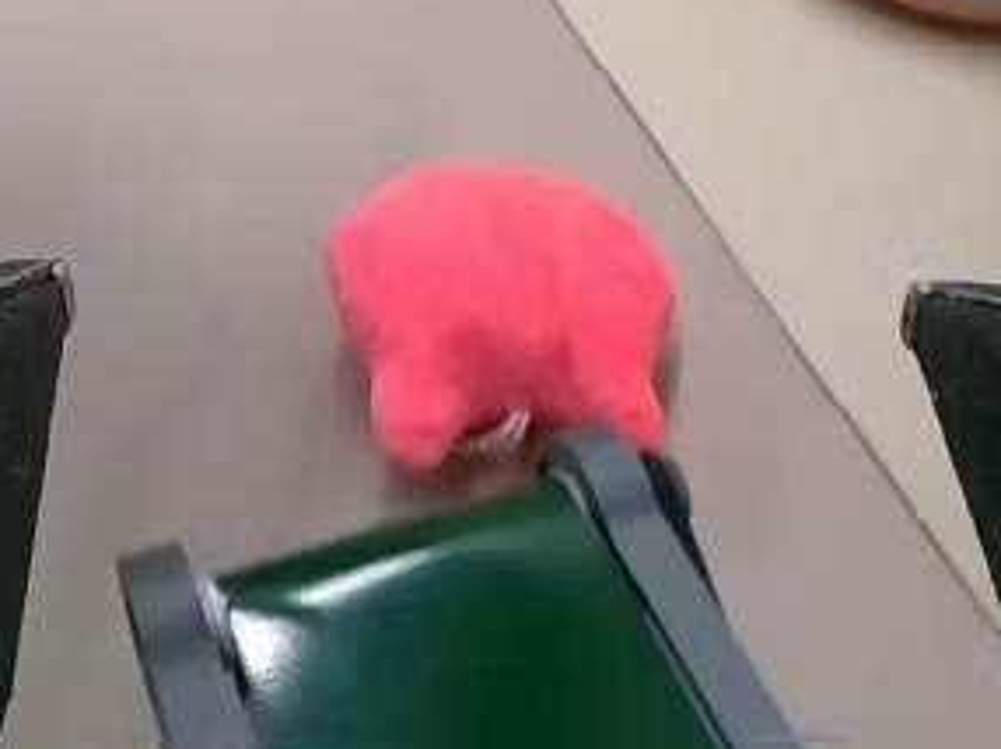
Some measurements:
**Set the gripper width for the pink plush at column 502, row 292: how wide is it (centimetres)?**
9.0 centimetres

